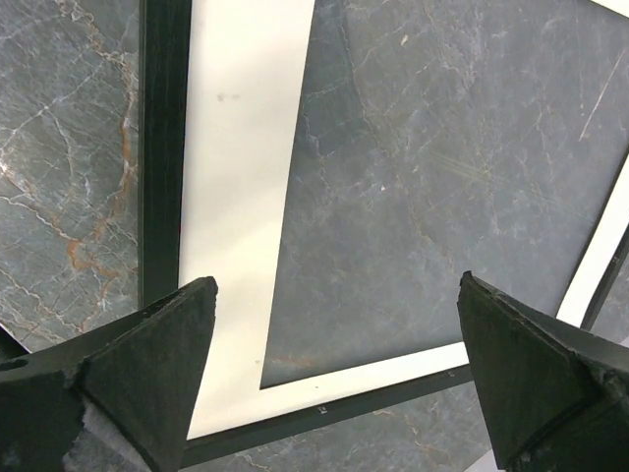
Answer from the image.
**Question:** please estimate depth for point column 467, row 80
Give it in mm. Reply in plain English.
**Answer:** Measured from the camera, point column 467, row 80 is 241 mm away.

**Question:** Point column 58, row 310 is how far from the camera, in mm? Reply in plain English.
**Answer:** The depth of point column 58, row 310 is 196 mm.

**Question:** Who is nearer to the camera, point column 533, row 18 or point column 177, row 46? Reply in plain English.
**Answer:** Weighing point column 533, row 18 against point column 177, row 46 for camera distance, the nearer is point column 177, row 46.

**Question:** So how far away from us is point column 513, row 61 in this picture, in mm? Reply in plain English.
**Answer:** The camera's distance to point column 513, row 61 comes out to 251 mm.

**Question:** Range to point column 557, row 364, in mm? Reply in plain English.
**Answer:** From where the picture was taken, point column 557, row 364 is about 78 mm away.

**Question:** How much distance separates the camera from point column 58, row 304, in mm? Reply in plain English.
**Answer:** Point column 58, row 304 lies at roughly 195 mm from the camera.

